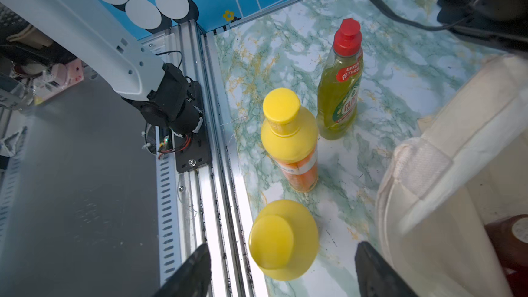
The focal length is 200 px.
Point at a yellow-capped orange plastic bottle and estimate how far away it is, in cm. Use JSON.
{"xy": [290, 126], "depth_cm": 15.9}
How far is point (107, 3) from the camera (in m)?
0.475
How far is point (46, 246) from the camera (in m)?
0.378
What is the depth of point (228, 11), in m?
0.561
